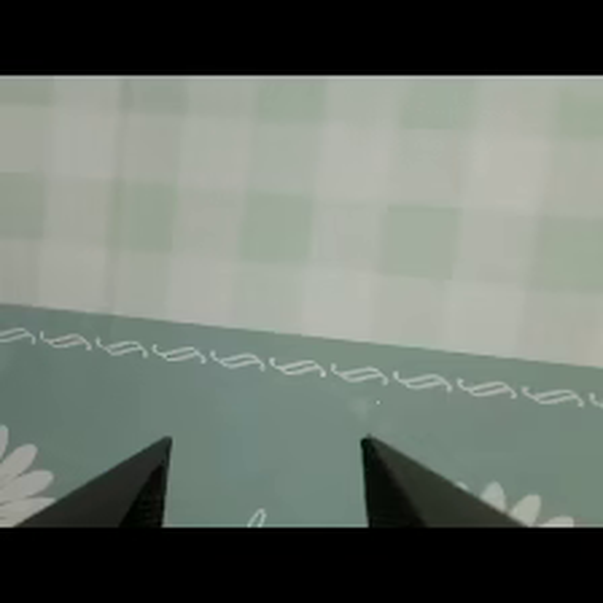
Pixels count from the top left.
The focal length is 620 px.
point [488, 205] camera range (millimetres) = 328
point [534, 146] camera range (millimetres) = 321
point [534, 399] camera range (millimetres) = 335
point [65, 313] camera range (millimetres) = 364
point [580, 224] camera range (millimetres) = 323
